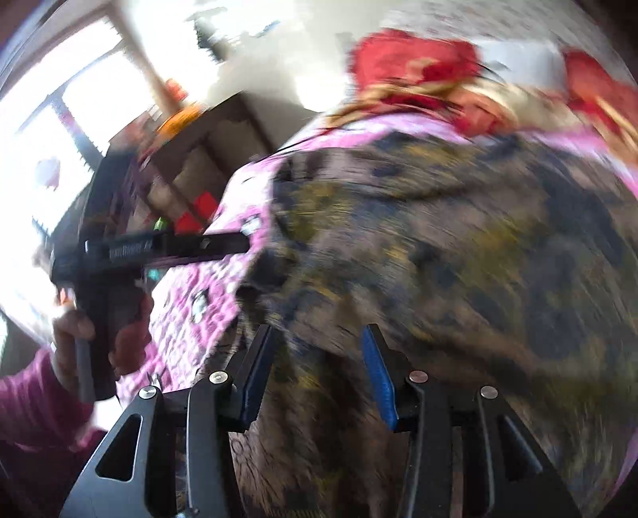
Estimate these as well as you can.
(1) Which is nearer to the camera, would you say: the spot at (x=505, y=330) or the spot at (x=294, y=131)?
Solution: The spot at (x=505, y=330).
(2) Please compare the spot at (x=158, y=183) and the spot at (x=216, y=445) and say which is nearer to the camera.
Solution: The spot at (x=216, y=445).
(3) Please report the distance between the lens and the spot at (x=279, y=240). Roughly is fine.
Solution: Roughly 26 cm.
